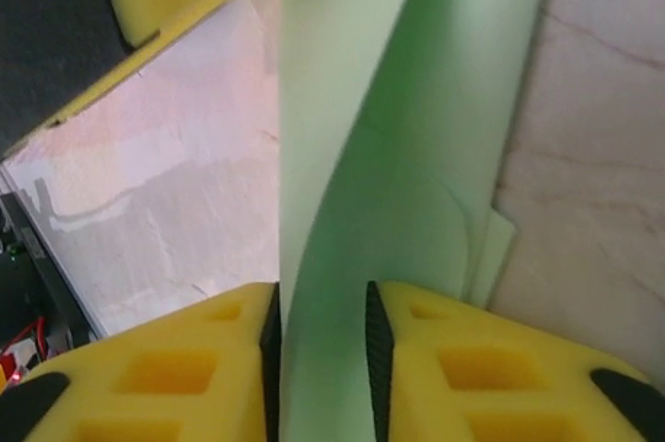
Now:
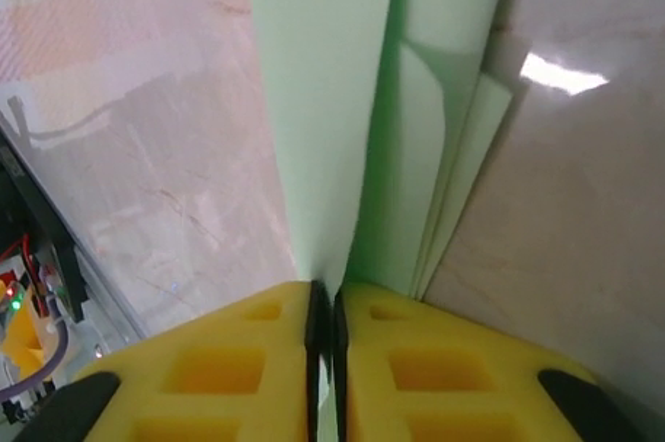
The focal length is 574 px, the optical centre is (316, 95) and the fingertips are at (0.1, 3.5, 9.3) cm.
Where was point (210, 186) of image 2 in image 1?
[223, 271]
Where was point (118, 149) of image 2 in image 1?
[139, 235]
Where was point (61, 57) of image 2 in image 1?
[91, 141]
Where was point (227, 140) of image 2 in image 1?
[246, 229]
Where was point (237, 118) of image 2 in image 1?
[257, 209]
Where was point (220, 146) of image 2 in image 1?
[238, 234]
